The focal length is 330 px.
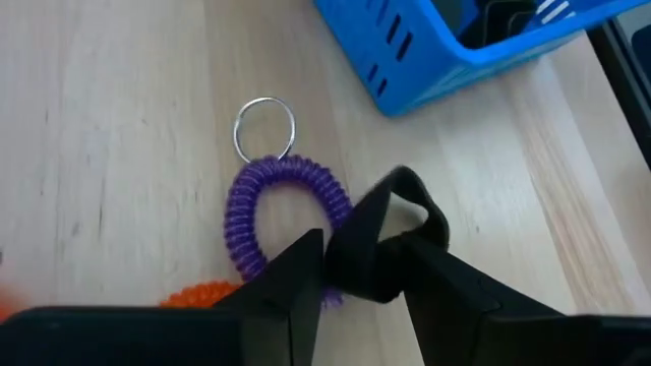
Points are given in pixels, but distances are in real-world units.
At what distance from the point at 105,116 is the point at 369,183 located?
0.394 feet

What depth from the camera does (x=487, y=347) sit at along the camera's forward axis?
5.7cm

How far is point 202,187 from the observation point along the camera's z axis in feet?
0.455

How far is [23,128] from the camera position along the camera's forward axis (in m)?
0.125

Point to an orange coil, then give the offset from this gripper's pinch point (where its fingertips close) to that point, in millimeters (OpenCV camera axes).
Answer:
(198, 296), offset (-57, 20, 11)

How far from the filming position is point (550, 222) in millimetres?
196

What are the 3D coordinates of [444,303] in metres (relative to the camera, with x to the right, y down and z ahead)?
(0.026, 0.025, 0.073)

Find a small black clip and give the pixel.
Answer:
[392, 239]

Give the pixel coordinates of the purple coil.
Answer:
(331, 194)

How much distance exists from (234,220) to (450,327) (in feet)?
0.279

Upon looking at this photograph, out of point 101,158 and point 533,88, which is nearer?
point 101,158

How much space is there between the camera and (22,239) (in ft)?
0.370

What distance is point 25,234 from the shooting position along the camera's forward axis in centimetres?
11.4

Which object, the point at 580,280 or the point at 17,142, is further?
the point at 580,280

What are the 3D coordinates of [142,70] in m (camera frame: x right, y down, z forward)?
(-0.084, -0.055, 0.149)

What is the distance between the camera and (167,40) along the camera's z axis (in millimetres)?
159

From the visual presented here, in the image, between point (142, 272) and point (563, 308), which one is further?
point (563, 308)

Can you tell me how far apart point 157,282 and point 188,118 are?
7.2 centimetres

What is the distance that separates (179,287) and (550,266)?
0.191 m

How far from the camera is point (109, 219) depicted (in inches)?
4.86
